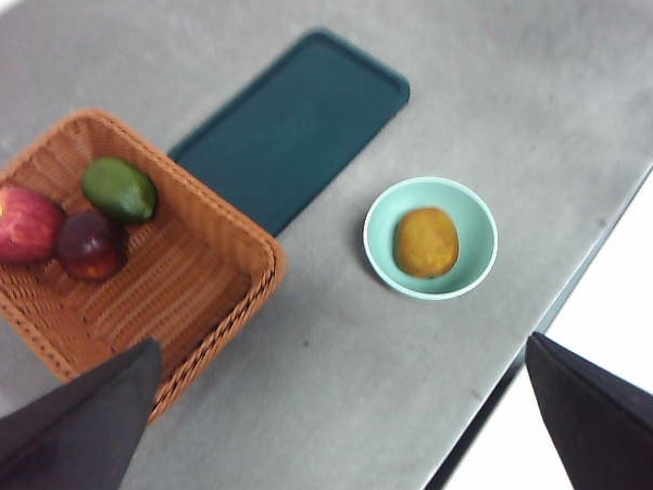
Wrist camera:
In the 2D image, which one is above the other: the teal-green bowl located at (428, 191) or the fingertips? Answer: The teal-green bowl located at (428, 191).
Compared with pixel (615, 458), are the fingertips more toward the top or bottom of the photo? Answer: Top.
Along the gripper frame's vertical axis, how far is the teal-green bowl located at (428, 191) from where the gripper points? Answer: Down: 64 millimetres.
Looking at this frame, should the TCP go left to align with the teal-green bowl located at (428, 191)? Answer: Nope.
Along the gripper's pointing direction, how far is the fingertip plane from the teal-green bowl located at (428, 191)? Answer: 366 millimetres.
